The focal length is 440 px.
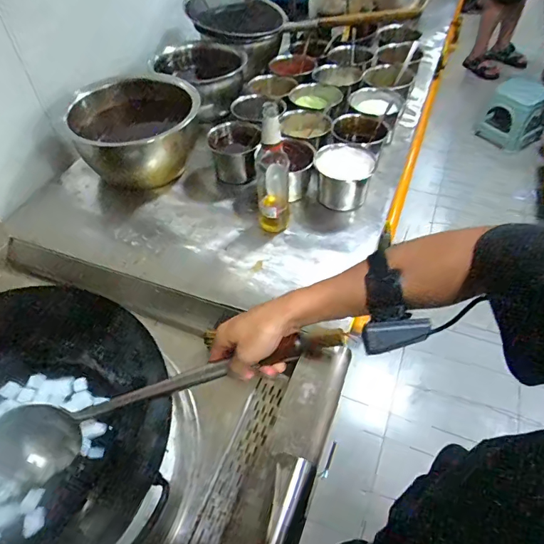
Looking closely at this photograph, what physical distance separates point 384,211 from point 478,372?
29.55 inches

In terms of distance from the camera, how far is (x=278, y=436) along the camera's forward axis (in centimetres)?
62.5

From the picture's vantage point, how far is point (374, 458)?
1264 millimetres

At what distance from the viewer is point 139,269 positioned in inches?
33.86

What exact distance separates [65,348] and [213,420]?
0.259 m

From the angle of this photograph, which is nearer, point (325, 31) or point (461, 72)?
point (325, 31)

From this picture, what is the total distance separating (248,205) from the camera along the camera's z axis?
1059 mm

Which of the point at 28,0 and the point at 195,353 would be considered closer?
the point at 195,353

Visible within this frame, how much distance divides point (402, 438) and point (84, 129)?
1192 millimetres

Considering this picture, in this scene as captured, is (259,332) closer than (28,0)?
Yes

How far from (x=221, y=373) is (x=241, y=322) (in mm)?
91

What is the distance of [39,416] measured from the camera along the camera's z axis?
599 mm

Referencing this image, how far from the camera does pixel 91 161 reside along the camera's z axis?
0.964 metres

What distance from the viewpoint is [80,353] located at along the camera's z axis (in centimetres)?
69.0

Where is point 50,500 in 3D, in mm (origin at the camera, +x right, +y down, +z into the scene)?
(-298, 308, 589)

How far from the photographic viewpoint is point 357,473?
123.1 cm

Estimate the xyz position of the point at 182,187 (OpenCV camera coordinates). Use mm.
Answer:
(-206, -194, 1001)

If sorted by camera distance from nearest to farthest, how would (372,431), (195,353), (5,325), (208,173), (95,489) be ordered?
1. (95,489)
2. (5,325)
3. (195,353)
4. (208,173)
5. (372,431)

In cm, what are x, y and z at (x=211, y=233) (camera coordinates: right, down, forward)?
(-12.6, -8.0, 91.2)

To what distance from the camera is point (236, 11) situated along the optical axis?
1323 mm

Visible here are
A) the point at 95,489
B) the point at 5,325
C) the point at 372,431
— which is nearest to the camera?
the point at 95,489

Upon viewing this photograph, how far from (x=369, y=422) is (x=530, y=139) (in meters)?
1.511

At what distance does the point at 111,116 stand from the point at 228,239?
0.462 meters
